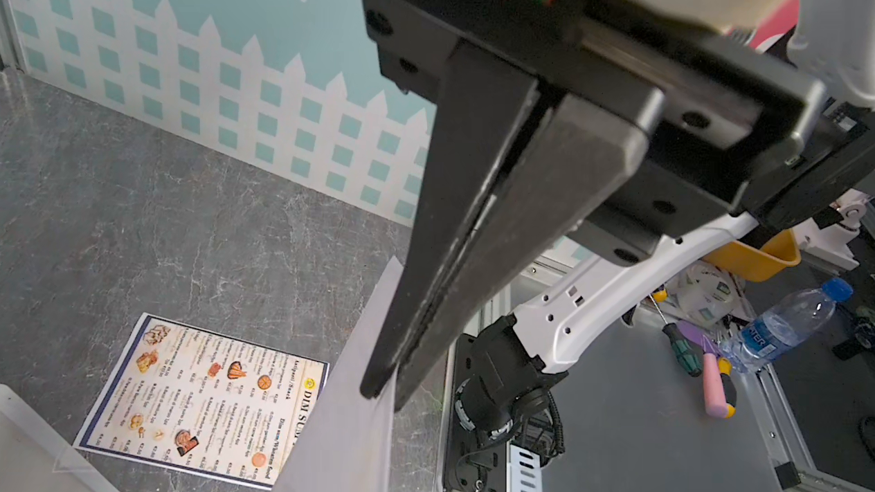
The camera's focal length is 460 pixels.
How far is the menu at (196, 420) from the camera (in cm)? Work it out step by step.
Actual span ≈ 13.9 cm
Edges: (183, 470), (220, 335)
Span in the image = √((220 - 183)² + (470 - 335)²) = 140 px
Depth = focal length × actual span / span in the image = 460 × 13.9 / 140 = 45.7 cm
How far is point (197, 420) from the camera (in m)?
0.460
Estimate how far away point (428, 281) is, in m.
0.113
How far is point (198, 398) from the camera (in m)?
0.473
